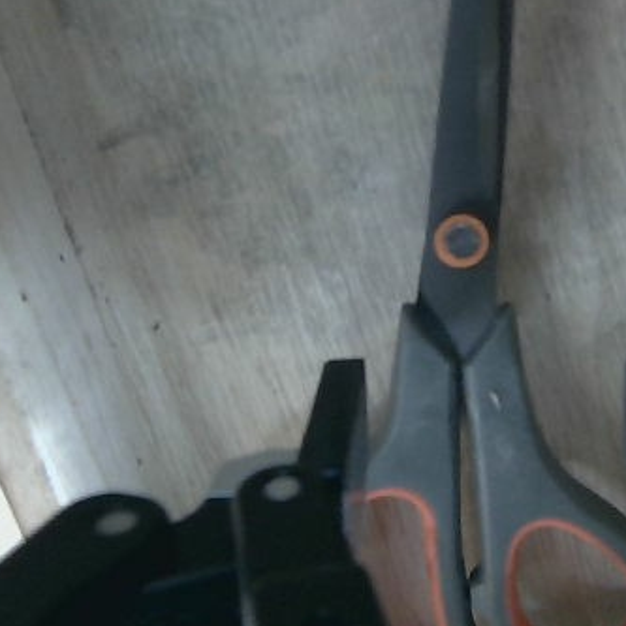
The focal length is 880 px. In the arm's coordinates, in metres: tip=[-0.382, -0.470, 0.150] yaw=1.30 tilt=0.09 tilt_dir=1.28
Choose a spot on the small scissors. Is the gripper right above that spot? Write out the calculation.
Small scissors: at (455, 346)
Going straight down, the gripper lands at: (495, 385)
Gap right in the image ≈ -0.007 m
Gap up in the image ≈ 0.007 m
Image right, in the arm's axes = (cos(yaw), sin(yaw)) = (cos(1.30), sin(1.30)) = (0.267, 0.964)
Image up, in the arm's axes = (-sin(yaw), cos(yaw)) = (-0.964, 0.267)
Move = gap right × image right + gap up × image up = -0.007 × (0.267, 0.964) + 0.007 × (-0.964, 0.267) = (-0.009, -0.005) m
Goal = tip + move = (-0.382, -0.470) + (-0.009, -0.005) = (-0.391, -0.475) m
Distance to move = √((-0.009)² + (-0.005)²) = 0.010 m
Lined up (within 0.02 m)? 0.010 < 0.02, so yes
